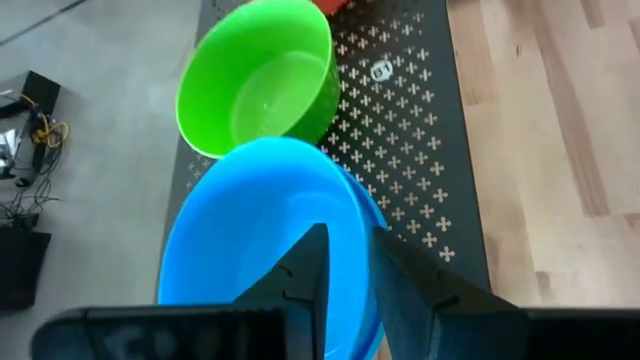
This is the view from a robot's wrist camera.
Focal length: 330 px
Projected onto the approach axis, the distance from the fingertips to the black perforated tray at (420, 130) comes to 10 centimetres.
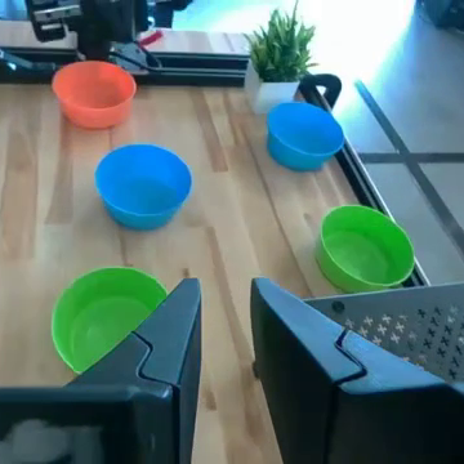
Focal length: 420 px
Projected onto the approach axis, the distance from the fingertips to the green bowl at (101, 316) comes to 29 centimetres.
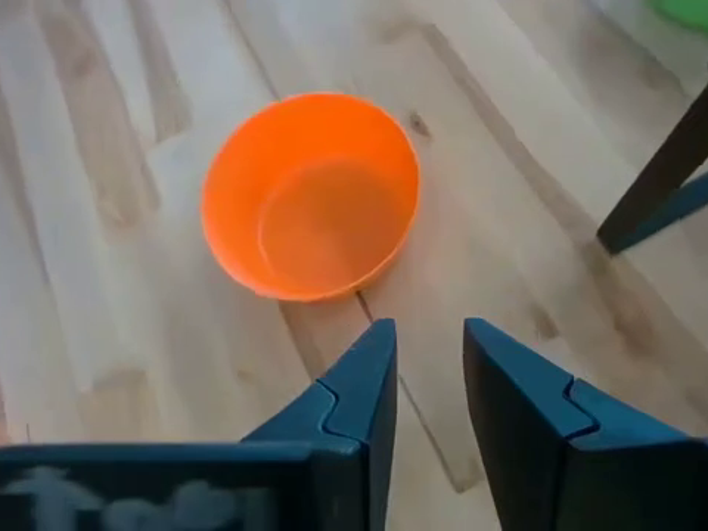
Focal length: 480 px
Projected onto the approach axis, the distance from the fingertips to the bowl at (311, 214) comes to 19 centimetres.
